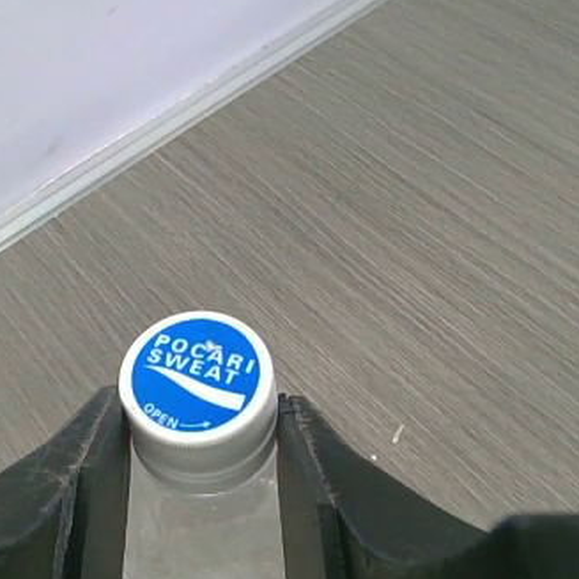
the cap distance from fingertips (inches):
1.1
